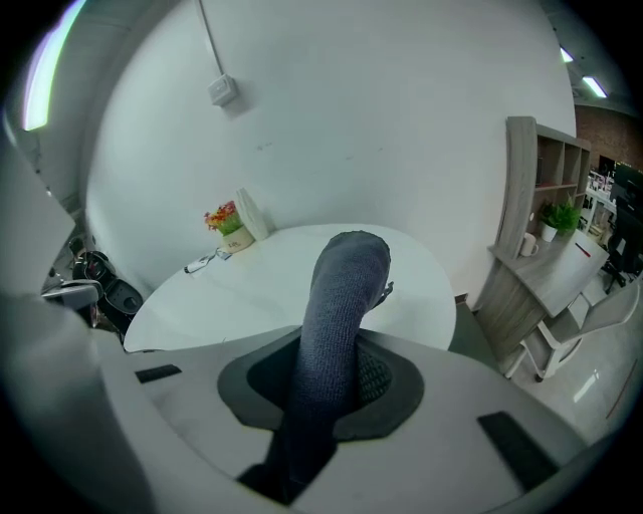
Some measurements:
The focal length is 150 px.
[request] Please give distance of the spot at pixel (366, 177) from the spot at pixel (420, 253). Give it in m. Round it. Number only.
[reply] 0.35
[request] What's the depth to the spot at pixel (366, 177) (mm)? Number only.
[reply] 477
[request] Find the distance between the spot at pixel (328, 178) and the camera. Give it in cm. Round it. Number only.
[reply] 49
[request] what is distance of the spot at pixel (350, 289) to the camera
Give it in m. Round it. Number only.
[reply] 0.09
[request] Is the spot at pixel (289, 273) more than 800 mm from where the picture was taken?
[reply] no
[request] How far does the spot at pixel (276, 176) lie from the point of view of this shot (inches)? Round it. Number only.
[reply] 20
